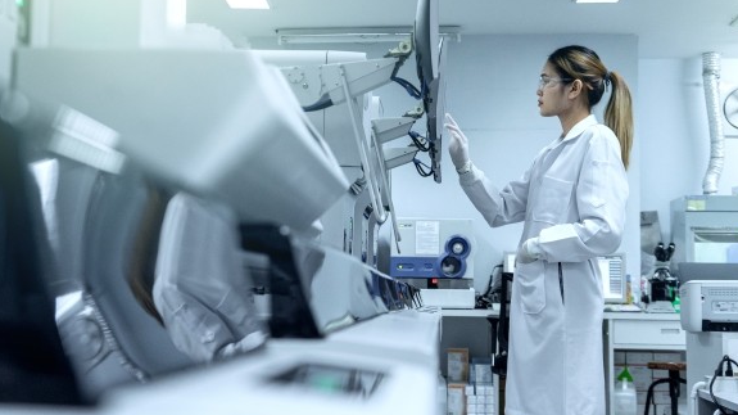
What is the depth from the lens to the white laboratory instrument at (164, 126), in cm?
73.6
